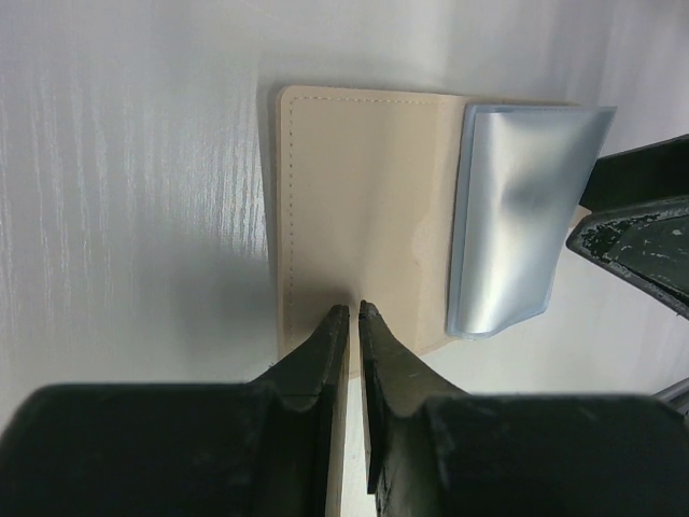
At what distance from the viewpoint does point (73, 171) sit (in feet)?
0.32

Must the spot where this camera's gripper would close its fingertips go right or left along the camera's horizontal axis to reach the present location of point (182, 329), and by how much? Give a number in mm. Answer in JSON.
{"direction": "left", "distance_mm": 49}

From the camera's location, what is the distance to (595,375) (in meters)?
0.30

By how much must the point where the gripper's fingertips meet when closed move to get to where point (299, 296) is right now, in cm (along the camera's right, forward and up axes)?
(-1.7, -1.1, 0.7)

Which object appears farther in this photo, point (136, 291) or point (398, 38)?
point (398, 38)

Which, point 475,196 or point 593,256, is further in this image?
point 475,196

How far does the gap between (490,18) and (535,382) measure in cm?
19.8

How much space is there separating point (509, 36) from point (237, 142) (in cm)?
11.8

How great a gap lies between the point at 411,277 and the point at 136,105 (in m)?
0.11

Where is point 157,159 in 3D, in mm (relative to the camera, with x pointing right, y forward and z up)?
(-49, 106, 25)

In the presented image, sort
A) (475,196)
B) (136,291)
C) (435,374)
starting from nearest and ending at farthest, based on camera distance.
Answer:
1. (435,374)
2. (136,291)
3. (475,196)

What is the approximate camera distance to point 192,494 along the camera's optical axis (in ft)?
0.10

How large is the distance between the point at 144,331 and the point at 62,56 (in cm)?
6.9

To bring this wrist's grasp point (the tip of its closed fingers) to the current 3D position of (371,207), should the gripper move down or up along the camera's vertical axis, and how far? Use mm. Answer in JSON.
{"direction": "up", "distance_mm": 37}

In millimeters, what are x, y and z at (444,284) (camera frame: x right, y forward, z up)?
(40, 177, -11)

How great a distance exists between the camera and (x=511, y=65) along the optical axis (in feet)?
0.55

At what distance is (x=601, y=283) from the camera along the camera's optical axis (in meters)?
0.26

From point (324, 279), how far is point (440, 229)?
5.4cm

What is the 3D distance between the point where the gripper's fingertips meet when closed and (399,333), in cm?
3.0

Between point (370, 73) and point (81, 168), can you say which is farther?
point (370, 73)

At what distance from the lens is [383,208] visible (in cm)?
14.7

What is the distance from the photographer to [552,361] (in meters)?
0.25

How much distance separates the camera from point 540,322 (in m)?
0.23

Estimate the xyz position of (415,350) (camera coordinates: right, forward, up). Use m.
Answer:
(0.028, 0.178, -0.039)

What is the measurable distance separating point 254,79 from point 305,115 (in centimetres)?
1.7

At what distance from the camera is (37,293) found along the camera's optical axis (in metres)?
0.10

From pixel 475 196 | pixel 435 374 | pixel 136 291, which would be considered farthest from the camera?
pixel 475 196
